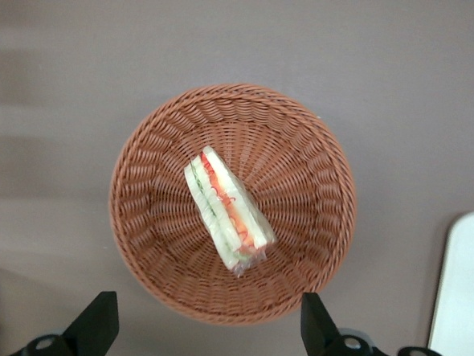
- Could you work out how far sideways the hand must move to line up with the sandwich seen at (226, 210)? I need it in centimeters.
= 0.5 to the right
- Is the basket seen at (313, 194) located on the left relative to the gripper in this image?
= No.
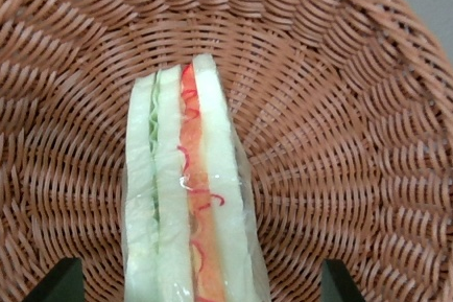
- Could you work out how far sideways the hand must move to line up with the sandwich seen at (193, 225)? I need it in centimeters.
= 0.4 to the left
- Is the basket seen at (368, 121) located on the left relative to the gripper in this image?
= No.
